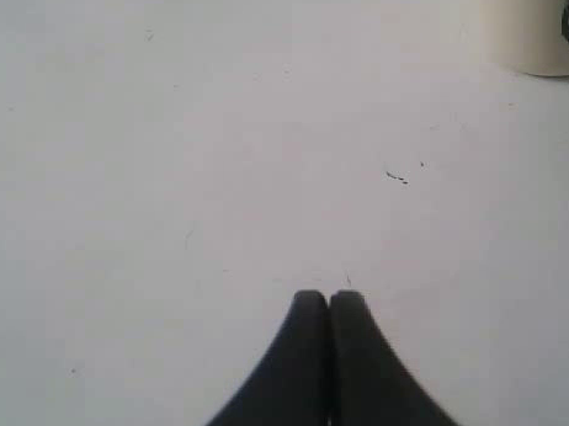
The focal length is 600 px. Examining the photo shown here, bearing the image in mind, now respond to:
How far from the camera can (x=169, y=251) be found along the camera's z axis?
0.720ft

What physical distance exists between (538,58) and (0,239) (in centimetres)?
21.8

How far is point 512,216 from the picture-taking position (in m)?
0.20

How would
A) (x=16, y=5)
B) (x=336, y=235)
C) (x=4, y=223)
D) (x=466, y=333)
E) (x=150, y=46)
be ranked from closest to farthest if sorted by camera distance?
1. (x=466, y=333)
2. (x=336, y=235)
3. (x=4, y=223)
4. (x=150, y=46)
5. (x=16, y=5)

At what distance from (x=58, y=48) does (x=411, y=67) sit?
183 millimetres

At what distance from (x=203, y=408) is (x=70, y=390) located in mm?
44

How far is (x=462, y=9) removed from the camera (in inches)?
10.68

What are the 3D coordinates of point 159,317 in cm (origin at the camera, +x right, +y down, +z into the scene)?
(-4.1, 3.4, 20.4)

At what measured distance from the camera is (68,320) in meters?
0.21

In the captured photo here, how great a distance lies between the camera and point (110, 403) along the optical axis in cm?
18.9

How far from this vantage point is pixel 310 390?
0.08 metres

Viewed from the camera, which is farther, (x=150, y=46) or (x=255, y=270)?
(x=150, y=46)

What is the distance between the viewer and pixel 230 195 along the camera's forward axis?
230 mm

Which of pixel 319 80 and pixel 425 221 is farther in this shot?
pixel 319 80

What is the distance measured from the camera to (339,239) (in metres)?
0.21

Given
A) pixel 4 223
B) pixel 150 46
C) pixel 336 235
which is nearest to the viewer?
pixel 336 235

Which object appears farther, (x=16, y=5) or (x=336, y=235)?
(x=16, y=5)

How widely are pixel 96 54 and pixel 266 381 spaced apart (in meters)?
0.26

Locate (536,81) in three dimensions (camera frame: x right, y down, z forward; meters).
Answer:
(0.100, -0.052, 0.235)

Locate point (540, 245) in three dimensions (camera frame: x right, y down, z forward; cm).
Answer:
(8.1, 1.0, 19.0)

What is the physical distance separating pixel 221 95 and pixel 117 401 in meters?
0.14

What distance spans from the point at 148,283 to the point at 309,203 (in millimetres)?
62

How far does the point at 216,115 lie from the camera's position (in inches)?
10.23
